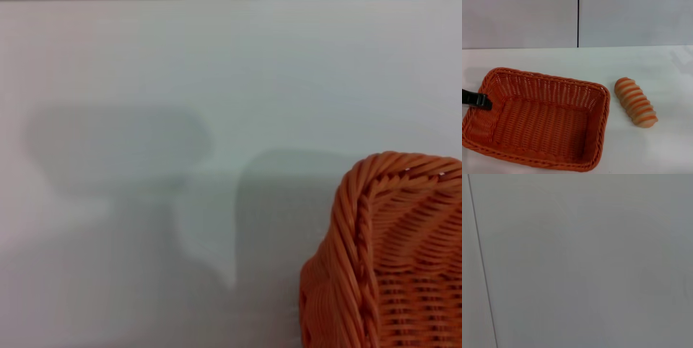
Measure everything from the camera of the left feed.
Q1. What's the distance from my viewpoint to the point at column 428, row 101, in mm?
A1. 328 millimeters

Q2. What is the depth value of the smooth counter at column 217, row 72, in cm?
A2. 30.3 centimeters

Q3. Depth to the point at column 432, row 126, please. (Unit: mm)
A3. 319 millimeters

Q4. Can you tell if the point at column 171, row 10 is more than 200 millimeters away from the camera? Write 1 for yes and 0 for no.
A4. 1

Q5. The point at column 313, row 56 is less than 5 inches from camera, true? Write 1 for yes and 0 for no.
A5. 0

